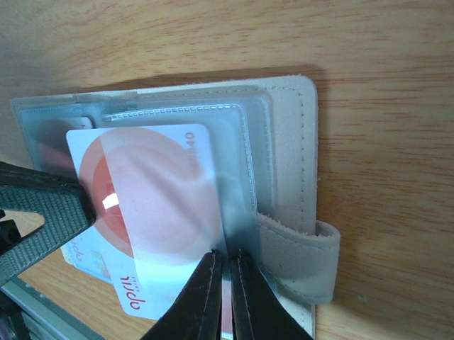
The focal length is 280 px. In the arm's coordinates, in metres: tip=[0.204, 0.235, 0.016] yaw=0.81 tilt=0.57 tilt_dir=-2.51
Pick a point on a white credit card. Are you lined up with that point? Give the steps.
White credit card: at (152, 205)
Going straight down, the gripper lands at: (226, 266)
Offset right in the picture ≈ -0.024 m
Offset up in the picture ≈ 0.022 m
Picture right, in the arm's axes = (cos(yaw), sin(yaw)) = (cos(0.81), sin(0.81)) = (0.689, 0.724)
Picture up, in the arm's axes = (-sin(yaw), cos(yaw)) = (-0.724, 0.689)
Move = offset right × picture right + offset up × picture up = -0.024 × (0.689, 0.724) + 0.022 × (-0.724, 0.689) = (-0.032, -0.002) m
New position = tip + move = (0.204, 0.235) + (-0.032, -0.002) = (0.172, 0.233) m
Distance to move = √((-0.032)² + (-0.002)²) = 0.032 m
Lined up (within 0.02 m)? 0.032 ≥ 0.02, so no
